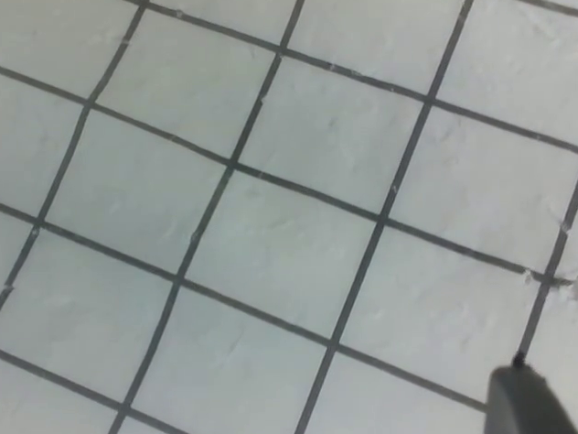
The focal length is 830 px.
**distance camera the point at (227,10)
(A) 13.3 cm
(B) 27.0 cm**
B

**From the camera, how far is the point at (519,146)?
(A) 25.2 cm
(B) 17.5 cm
(C) 12.2 cm
(D) 8.5 cm**
A

**Is the point at (312,8) more than 20 cm from where the picture was taken?
(A) No
(B) Yes**
B

**From the point at (33,59), how far is the point at (234,23)?
(A) 4.3 cm
(B) 6.7 cm
(C) 2.7 cm
(D) 1.7 cm**
B

**Looking at this photo, what's the depth of the point at (234,23)?
(A) 26.8 cm
(B) 58.4 cm**
A

**the depth at the point at (33,59)?
(A) 2.5 cm
(B) 5.6 cm
(C) 12.2 cm
(D) 26.8 cm**
D

